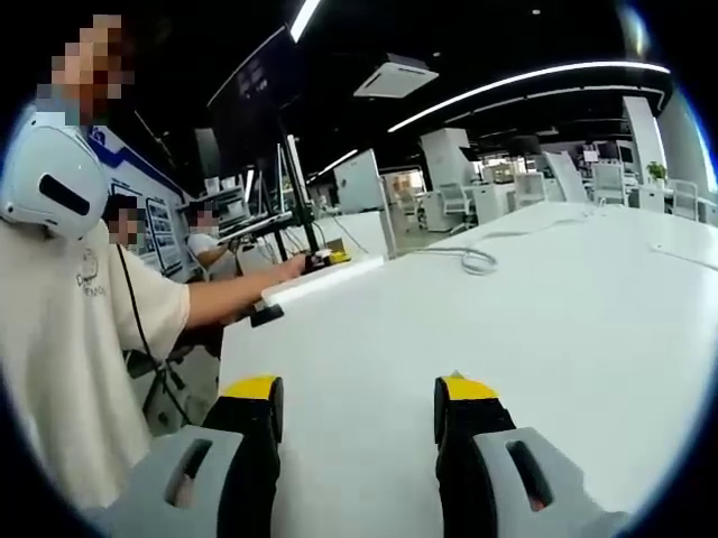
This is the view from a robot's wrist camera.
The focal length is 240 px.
depth from camera for the surface at (383, 213)
Answer in metres. Answer in JSON.
Answer: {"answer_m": 2.22}
nearer the camera? the surface at (227, 399) or the surface at (398, 177)
Answer in JSON.
Answer: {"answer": "surface at (227, 399)"}
Could you check which is nearer to the camera, the surface at (360, 163) or the surface at (457, 91)? Answer in JSON.
Answer: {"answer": "surface at (360, 163)"}
Estimate the camera's range to the surface at (329, 317). Answer in metres. Answer in JSON.
Answer: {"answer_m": 0.27}
